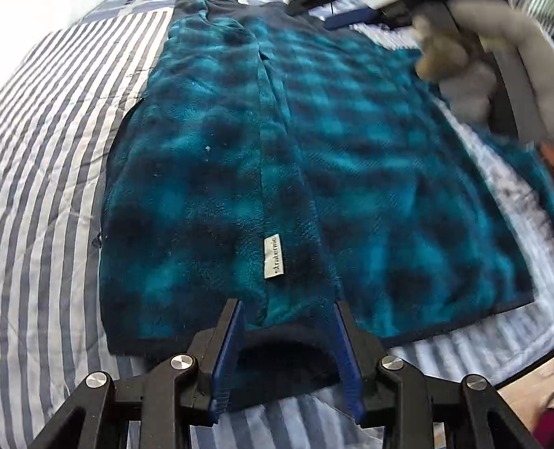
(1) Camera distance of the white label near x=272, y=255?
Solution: The depth is 181 mm.
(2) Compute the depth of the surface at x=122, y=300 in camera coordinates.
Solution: About 148 mm from the camera.
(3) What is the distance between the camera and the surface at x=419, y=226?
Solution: Approximately 233 mm.
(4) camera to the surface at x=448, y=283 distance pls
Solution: Somewhere near 205 mm.
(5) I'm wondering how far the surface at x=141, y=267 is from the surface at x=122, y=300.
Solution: My estimate is 23 mm.
